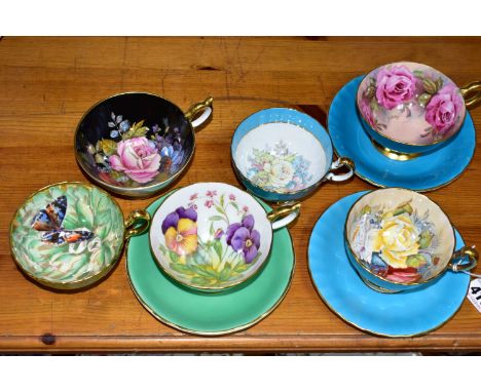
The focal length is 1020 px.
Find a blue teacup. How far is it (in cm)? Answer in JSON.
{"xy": [285, 155], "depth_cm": 90.9}
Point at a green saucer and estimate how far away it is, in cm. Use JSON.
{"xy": [209, 303], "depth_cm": 82.3}
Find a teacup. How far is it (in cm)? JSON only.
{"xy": [214, 235], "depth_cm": 86.6}
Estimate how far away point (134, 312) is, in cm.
82.7
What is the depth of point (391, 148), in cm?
89.4
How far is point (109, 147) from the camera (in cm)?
89.2
